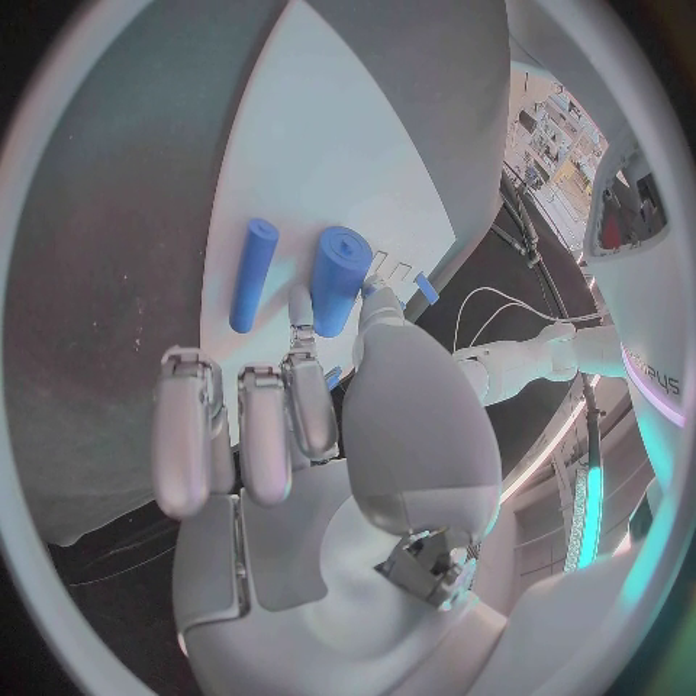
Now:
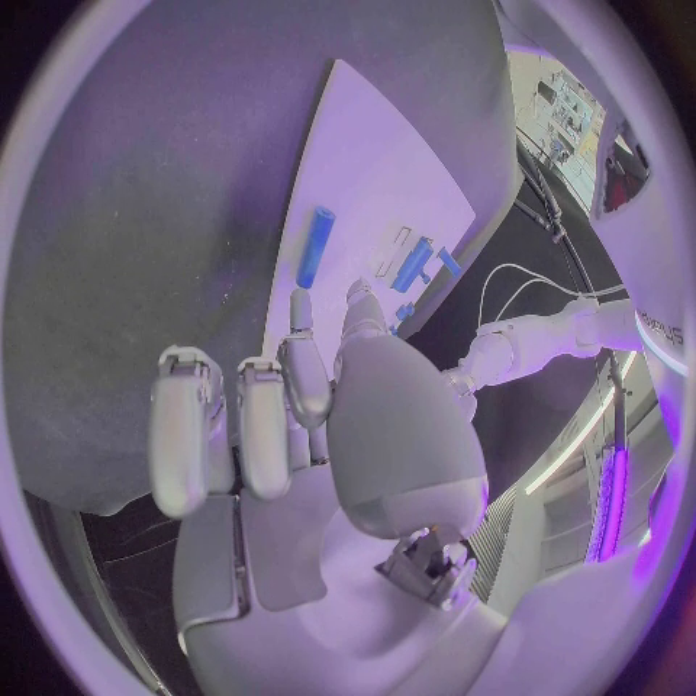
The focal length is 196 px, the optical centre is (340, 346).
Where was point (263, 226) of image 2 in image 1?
[175, 246]
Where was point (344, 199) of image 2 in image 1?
[296, 207]
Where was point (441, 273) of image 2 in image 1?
[415, 297]
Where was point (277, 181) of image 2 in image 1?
[191, 179]
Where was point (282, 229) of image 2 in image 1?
[204, 250]
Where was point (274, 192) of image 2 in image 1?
[188, 195]
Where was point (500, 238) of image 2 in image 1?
[476, 262]
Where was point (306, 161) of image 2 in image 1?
[233, 146]
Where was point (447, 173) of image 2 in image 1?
[433, 187]
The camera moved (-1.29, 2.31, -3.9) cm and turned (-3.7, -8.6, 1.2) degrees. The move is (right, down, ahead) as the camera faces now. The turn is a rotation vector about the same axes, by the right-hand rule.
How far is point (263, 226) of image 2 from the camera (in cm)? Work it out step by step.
Same point in image 1: (175, 246)
Lens distortion: too large to triangulate
Estimated depth ≈ 10.9 cm
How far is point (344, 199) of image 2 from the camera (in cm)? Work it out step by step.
Same point in image 1: (296, 207)
Lens distortion: too large to triangulate
Estimated depth ≈ 12.5 cm
